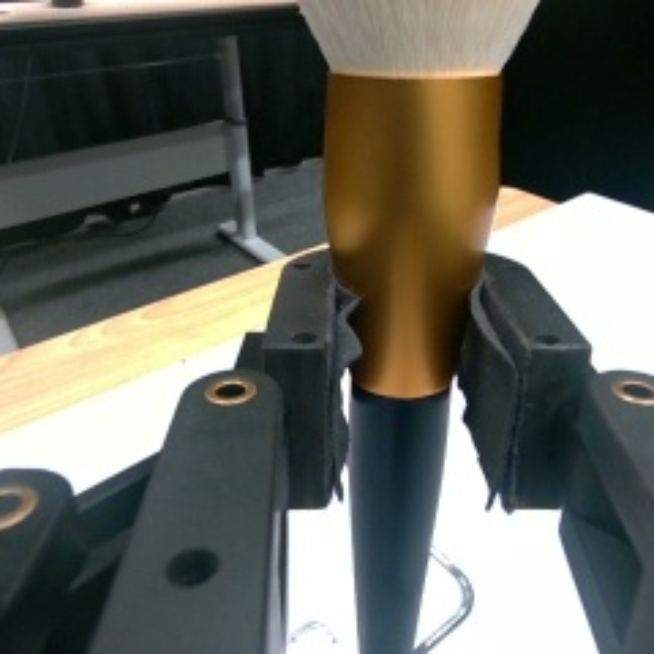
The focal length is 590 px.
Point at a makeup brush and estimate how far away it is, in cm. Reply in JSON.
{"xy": [415, 53], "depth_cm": 8.0}
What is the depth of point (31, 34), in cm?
84.2
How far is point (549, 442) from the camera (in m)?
0.082
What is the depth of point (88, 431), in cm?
27.9
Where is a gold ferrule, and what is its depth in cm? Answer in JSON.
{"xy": [412, 129], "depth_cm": 8.4}
